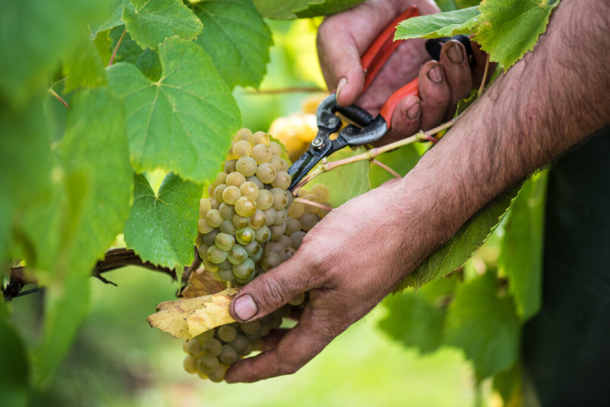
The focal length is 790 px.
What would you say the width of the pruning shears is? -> Around 0.058 m, I'd say.
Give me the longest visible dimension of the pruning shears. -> I'd guess 0.191 m.
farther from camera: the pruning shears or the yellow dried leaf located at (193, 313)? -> The pruning shears, it's more distant.
